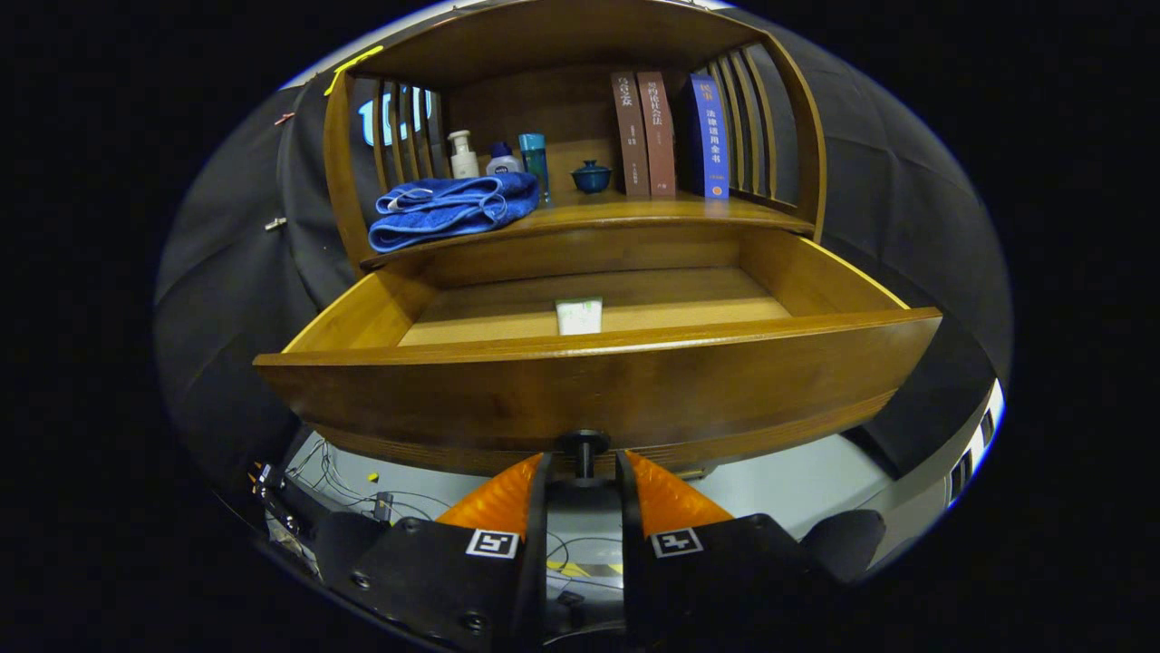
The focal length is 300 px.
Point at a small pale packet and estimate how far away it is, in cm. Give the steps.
Pixel: (579, 316)
Edges: (556, 318), (601, 315)
Size in pixels = √((601 − 556)² + (318 − 315)²) = 45 px
Real size ≈ 4.7 cm
Distance from the camera = focal length × real size ÷ size in pixels = 300 × 4.7 ÷ 45 = 31.3 cm
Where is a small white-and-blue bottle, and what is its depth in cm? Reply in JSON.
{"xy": [503, 160], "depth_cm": 39.4}
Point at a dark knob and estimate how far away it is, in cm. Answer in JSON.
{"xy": [584, 446], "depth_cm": 13.3}
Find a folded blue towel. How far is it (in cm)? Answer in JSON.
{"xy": [453, 209], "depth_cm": 25.2}
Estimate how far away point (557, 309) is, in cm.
32.7
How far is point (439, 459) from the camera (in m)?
0.16
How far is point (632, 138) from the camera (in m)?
0.34
